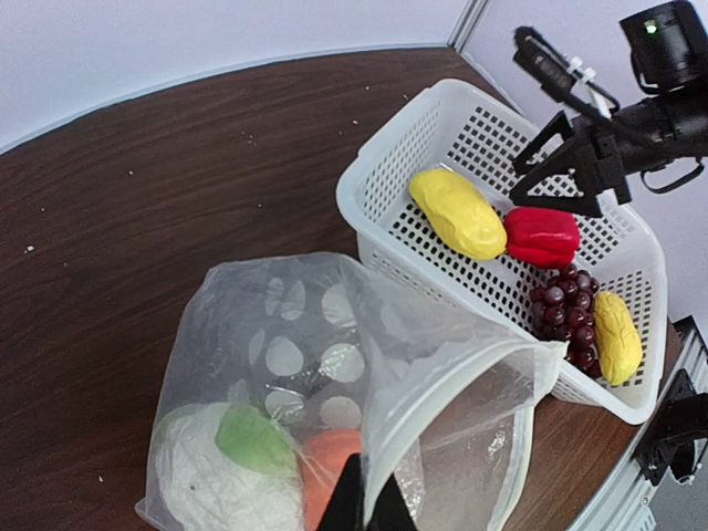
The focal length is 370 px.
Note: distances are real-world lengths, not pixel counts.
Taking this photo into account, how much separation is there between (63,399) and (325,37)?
0.588 meters

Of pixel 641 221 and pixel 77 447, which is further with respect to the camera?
pixel 641 221

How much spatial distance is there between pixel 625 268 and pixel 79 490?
0.626 metres

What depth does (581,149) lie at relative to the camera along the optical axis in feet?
0.774

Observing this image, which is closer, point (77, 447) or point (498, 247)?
point (77, 447)

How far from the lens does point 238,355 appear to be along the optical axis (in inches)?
10.70

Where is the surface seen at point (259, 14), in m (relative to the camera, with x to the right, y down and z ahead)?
(-0.142, -0.359, 0.411)

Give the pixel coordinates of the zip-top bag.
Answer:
[322, 332]

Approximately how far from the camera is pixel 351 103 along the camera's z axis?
1.532 feet

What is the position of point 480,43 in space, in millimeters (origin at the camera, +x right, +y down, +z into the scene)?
(238, -471, 628)

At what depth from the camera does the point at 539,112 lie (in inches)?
23.34

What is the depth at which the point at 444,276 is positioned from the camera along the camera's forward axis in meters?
0.257

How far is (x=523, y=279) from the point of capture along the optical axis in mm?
402

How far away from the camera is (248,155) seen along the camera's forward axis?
38.7cm

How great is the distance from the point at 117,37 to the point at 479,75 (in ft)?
1.953

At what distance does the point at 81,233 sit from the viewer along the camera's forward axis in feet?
0.975

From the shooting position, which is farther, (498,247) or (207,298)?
(498,247)

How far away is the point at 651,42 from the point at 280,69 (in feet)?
1.501
